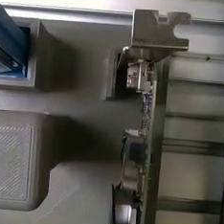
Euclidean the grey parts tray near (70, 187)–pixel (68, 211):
1.6 cm
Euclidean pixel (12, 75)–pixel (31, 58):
2.0 cm
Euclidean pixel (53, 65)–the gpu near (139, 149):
10.0 cm
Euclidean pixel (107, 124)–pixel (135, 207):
8.5 cm
